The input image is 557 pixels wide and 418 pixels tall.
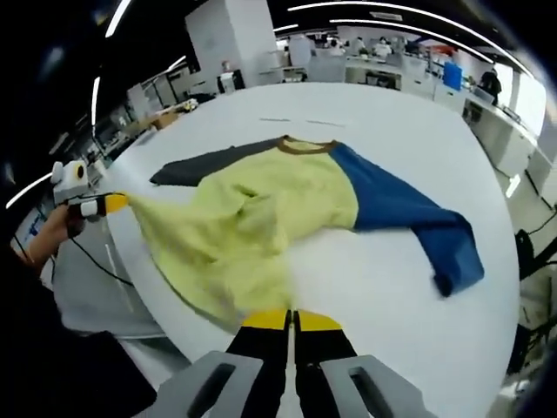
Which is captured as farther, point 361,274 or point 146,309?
point 146,309

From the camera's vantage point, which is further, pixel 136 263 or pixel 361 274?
pixel 136 263

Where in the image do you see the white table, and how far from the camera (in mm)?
[392,287], 178 mm

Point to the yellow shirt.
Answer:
(261, 219)

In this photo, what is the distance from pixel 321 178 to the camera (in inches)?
11.61

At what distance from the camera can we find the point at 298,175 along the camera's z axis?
0.311 metres

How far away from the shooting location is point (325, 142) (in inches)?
14.75

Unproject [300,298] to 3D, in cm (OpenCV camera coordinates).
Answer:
(1.4, 8.2, 19.4)

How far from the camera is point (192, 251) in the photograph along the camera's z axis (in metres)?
0.220

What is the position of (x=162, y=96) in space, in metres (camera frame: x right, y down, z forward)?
(-3.886, -3.949, 3.663)

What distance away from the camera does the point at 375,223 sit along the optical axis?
22.4cm

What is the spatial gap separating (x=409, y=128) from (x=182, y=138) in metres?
0.820

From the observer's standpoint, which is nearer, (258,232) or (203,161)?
(258,232)

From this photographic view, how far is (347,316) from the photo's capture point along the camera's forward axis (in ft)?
0.560

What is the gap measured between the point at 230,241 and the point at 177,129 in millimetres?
936

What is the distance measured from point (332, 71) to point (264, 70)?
1329mm

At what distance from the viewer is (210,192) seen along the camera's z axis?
32.8 cm

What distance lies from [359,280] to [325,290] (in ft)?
0.136

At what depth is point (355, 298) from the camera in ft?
0.594
